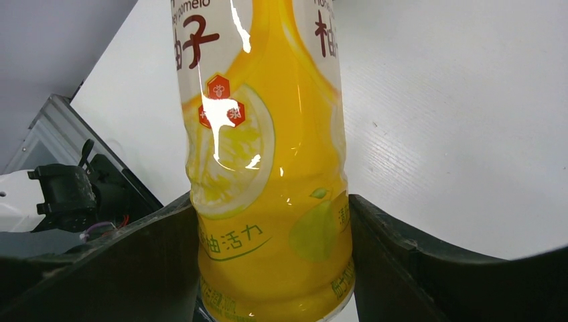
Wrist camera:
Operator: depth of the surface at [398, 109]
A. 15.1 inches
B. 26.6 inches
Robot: A
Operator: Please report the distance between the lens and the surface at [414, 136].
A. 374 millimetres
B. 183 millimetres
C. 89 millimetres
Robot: A
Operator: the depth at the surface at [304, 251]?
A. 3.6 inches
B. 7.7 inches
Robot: A
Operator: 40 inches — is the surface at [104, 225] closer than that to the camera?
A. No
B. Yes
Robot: B
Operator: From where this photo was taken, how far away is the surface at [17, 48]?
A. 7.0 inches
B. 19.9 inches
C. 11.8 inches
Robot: B
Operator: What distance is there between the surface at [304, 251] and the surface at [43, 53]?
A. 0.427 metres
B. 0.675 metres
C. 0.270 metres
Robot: B
